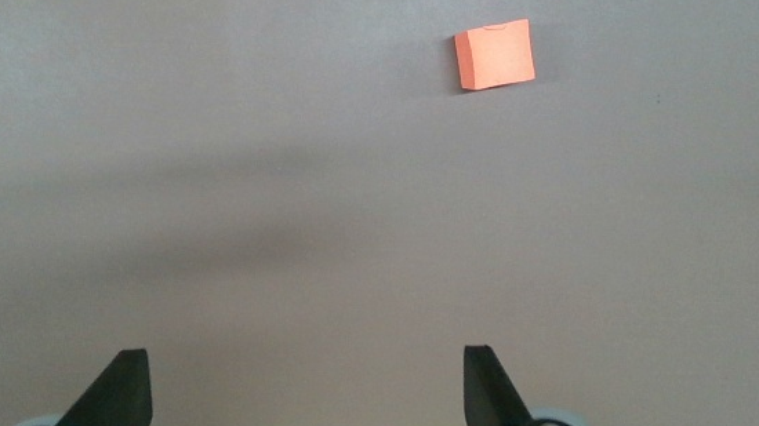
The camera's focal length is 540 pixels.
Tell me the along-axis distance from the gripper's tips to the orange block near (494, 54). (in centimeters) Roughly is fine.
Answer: Roughly 39 cm
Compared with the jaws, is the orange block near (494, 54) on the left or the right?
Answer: Right
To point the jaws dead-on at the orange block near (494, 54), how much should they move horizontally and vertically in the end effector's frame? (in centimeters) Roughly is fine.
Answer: 17 cm right, 12 cm up
